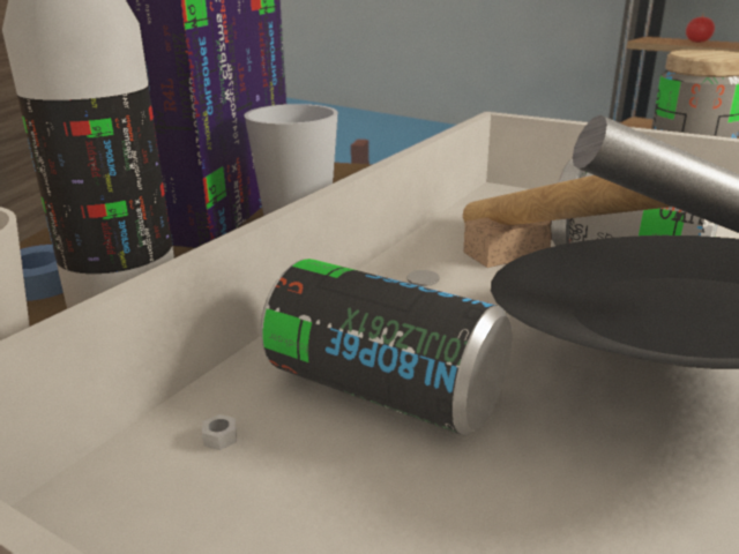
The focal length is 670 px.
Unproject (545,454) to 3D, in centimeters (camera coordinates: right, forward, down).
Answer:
(8.6, 32.5, 8.6)

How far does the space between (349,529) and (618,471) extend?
13.0 centimetres

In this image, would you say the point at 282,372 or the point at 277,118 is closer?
the point at 282,372

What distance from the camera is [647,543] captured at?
10.83 inches

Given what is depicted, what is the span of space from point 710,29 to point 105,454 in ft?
6.39

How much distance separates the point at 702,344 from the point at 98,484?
0.29 metres

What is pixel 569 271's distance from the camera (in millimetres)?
415

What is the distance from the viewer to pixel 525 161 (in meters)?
0.68

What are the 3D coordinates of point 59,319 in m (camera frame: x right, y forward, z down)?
(-0.141, 0.303, 0.019)

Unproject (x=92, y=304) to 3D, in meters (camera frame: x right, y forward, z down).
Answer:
(-0.131, 0.316, 0.013)

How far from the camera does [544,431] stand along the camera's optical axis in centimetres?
34.0

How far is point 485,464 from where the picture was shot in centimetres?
31.8

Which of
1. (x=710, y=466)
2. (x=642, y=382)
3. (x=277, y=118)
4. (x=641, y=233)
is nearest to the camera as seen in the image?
(x=710, y=466)

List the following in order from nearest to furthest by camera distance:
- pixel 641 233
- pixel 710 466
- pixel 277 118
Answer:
pixel 710 466
pixel 641 233
pixel 277 118

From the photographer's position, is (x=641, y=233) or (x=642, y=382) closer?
(x=642, y=382)

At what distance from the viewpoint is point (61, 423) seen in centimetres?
31.1

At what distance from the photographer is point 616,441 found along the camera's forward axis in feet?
1.09

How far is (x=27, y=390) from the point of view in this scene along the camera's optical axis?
0.955ft

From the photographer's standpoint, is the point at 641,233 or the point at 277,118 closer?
the point at 641,233

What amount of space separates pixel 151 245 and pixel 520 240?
273 mm

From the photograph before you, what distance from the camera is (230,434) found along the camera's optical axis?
1.082ft

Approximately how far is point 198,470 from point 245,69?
389mm

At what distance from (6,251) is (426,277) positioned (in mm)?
280
